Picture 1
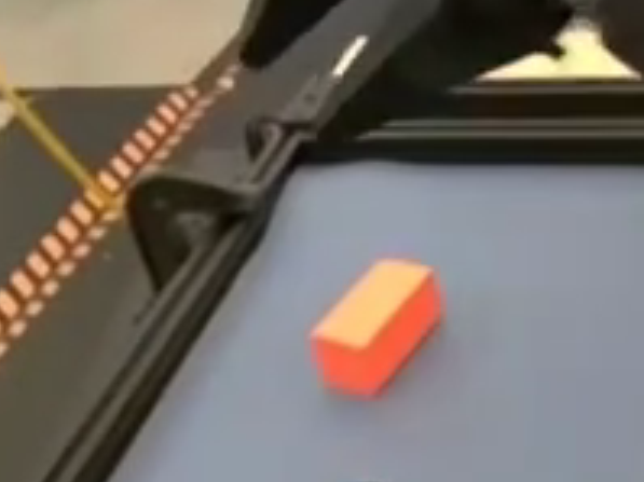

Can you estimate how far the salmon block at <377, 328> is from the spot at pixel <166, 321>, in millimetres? 119 millimeters
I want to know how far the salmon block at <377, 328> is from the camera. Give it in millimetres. 465 millimeters
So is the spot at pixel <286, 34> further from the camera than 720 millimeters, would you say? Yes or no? No
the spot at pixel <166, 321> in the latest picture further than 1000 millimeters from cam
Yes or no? No
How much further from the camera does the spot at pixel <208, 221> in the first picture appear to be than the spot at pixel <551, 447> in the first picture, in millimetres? 178 millimeters
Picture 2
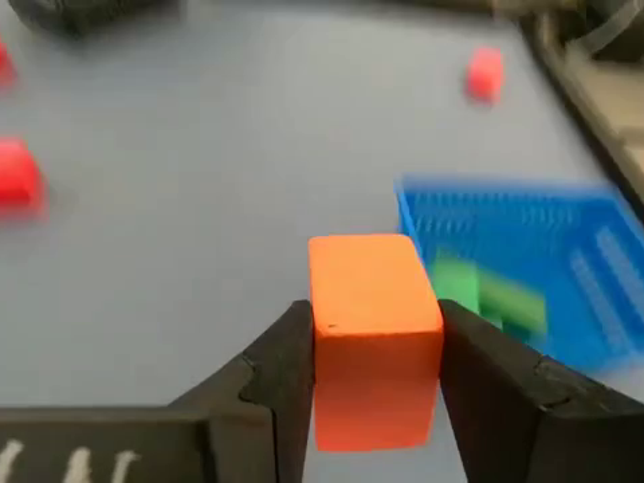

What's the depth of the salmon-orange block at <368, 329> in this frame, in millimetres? 91 millimeters
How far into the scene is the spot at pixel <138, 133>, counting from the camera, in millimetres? 331 millimeters
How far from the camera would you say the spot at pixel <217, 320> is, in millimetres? 245 millimeters
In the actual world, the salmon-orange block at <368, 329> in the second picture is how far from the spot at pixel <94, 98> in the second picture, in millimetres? 349 millimeters
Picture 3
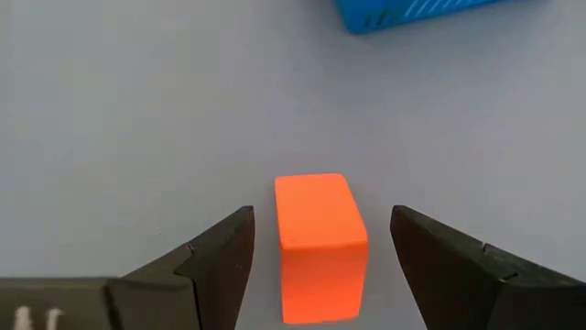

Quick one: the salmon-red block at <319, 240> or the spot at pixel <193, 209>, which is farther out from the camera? The spot at pixel <193, 209>
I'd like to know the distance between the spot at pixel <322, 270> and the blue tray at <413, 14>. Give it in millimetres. 119 millimeters
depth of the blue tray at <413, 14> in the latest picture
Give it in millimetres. 134 millimeters
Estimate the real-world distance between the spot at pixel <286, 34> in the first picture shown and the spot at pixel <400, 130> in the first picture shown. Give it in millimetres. 289 millimeters
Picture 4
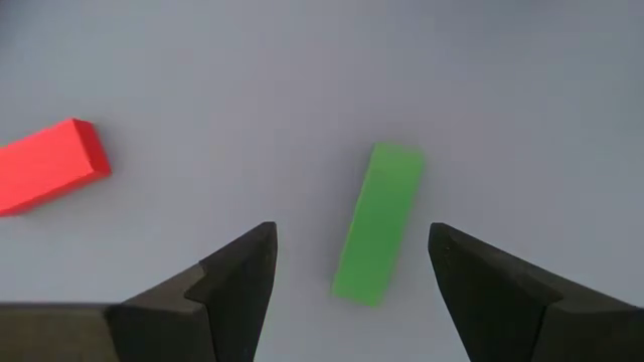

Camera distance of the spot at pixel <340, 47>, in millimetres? 166 millimeters
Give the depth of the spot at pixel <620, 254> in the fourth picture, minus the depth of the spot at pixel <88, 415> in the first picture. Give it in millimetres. -315 millimeters
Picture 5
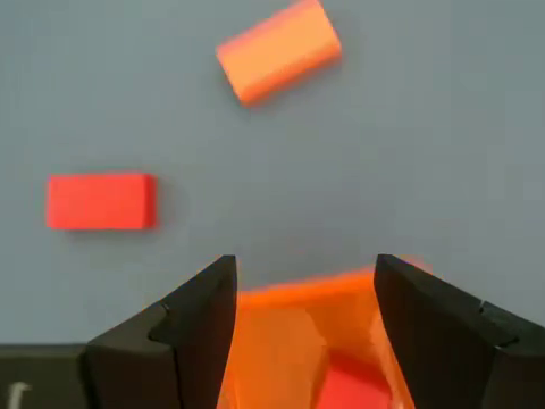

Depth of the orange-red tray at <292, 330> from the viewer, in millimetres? 189 millimeters
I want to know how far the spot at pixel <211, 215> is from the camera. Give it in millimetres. 206 millimeters
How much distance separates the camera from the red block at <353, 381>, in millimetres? 162 millimeters
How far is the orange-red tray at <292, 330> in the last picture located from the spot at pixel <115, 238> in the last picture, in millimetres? 116 millimeters
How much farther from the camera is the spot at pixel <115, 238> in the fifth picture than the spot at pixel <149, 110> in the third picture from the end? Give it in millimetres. 76 millimeters
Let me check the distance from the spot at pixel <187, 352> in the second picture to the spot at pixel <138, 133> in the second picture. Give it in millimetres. 186 millimeters
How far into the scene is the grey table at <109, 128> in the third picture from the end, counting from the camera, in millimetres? 136 millimeters
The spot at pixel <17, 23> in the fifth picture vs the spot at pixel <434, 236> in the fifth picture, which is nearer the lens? The spot at pixel <434, 236> in the fifth picture
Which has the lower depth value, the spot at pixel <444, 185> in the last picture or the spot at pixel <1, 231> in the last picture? The spot at pixel <444, 185> in the last picture
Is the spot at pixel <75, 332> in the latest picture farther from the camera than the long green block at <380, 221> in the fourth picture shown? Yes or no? Yes
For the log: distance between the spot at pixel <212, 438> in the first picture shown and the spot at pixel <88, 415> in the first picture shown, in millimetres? 54 millimeters
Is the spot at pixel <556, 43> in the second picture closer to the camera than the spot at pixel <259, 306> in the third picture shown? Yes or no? No
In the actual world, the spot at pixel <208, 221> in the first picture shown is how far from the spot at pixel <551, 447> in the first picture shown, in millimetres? 253 millimeters
